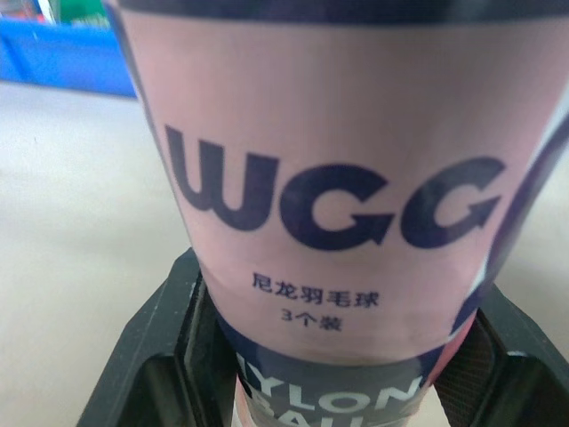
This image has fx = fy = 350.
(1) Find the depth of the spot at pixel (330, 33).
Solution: 35 millimetres
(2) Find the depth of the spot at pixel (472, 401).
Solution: 63 millimetres
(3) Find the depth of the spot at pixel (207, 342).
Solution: 63 millimetres
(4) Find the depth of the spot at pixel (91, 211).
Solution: 202 millimetres
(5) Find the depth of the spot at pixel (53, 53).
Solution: 286 millimetres
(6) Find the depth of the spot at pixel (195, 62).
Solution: 41 millimetres
